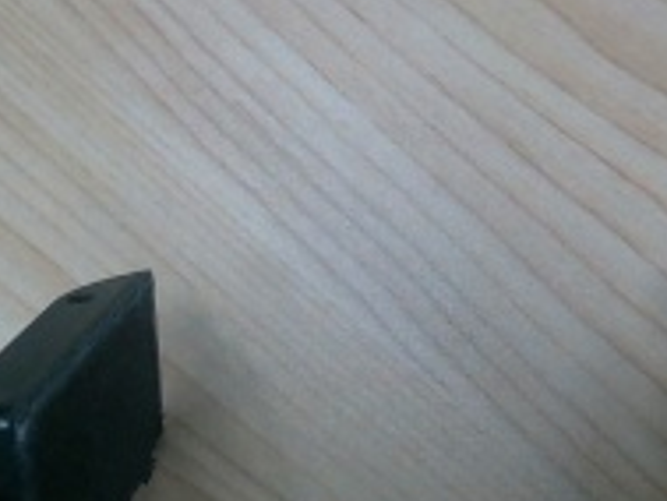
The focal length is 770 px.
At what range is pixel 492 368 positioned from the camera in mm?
109

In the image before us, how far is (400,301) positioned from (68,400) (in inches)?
2.23

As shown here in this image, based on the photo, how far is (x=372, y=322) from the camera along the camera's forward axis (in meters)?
0.113

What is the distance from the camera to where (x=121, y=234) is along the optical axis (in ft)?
0.402

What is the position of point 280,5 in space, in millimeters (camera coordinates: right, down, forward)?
(-10, -46, 148)

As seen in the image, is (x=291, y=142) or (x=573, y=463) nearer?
(x=573, y=463)

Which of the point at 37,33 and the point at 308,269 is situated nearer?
the point at 308,269

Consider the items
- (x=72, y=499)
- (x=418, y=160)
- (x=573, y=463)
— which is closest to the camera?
(x=72, y=499)

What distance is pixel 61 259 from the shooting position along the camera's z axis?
12.0cm

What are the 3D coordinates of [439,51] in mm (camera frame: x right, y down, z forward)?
(19, -36, 141)

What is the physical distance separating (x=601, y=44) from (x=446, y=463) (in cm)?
8.4

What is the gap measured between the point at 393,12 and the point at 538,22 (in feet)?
0.089

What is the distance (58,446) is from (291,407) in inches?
1.70

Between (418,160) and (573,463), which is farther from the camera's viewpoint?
(418,160)

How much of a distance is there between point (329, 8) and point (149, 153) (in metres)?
0.045

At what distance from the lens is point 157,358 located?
9.5cm

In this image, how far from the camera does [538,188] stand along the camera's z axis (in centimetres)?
12.5

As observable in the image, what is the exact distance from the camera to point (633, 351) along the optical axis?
110 mm

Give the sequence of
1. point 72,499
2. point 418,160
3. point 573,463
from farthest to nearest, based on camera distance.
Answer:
point 418,160
point 573,463
point 72,499

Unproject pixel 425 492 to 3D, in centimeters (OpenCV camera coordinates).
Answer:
(1.2, 3.2, 10.0)

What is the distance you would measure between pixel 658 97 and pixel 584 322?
0.157ft

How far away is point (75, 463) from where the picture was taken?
7.1 cm

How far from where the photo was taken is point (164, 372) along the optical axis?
110mm
